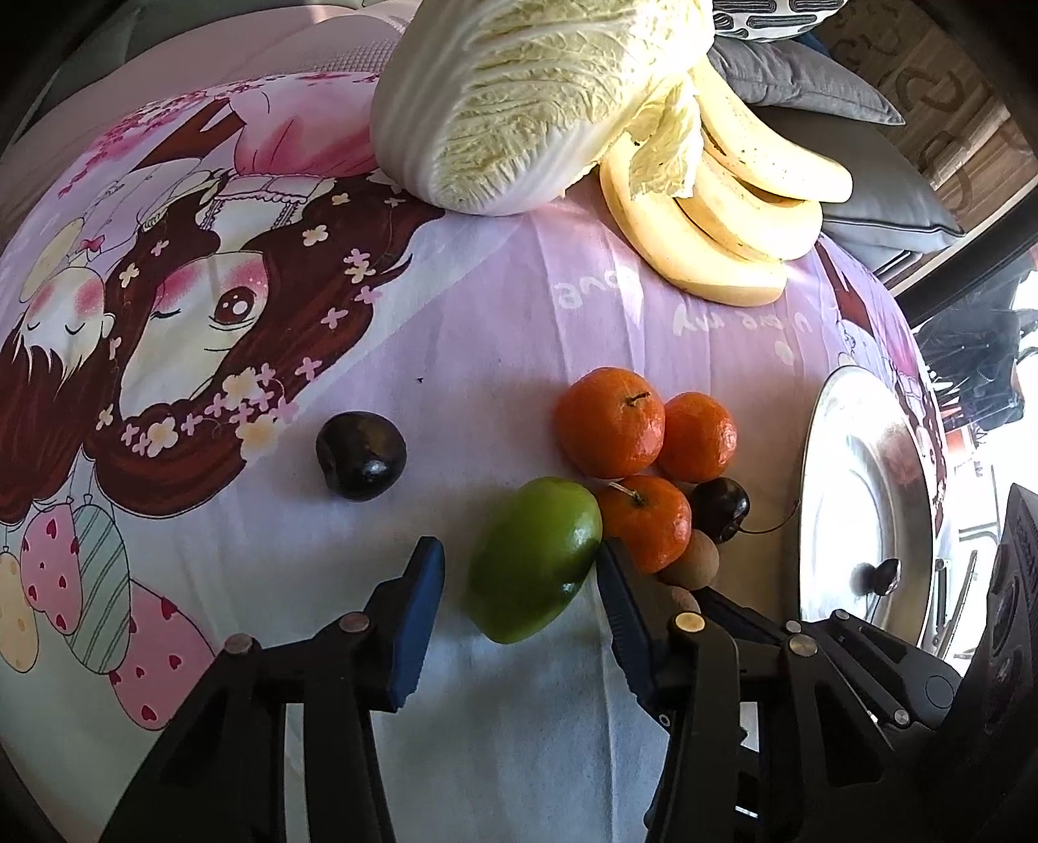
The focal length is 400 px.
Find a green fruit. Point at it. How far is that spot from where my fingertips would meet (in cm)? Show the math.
Where the fingertips would meet: pixel (516, 549), depth ≈ 13.1 cm
Green fruit: pixel (536, 568), depth ≈ 11.0 cm
Ahead = object depth − fingertip depth = 11.0 − 13.1 = -2.1 cm
Right of the fingertips ≈ 0.6 cm
Down from the fingertips ≈ 0.0 cm
Total distance = √(ahead² + right² + down²) = √((-2.1)² + 0.6² + 0.0²) = 2.2 cm
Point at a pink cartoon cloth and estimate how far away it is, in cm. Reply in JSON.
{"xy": [494, 312], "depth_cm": 16.0}
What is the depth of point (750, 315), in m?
0.213
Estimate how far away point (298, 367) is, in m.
0.134
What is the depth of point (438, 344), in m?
0.150
